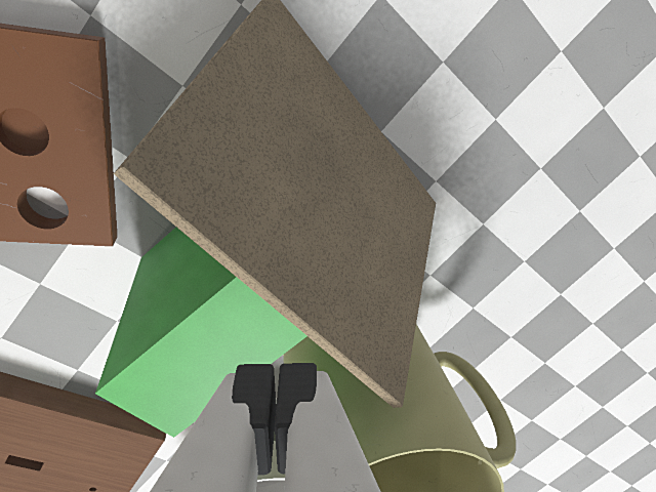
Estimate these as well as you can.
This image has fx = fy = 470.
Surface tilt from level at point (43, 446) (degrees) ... 0 degrees
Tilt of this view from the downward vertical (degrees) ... 31 degrees
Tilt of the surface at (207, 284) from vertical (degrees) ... 0 degrees
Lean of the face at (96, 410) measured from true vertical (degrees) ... 0 degrees
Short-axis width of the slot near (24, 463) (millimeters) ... 9 mm
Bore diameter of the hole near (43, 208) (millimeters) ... 24 mm
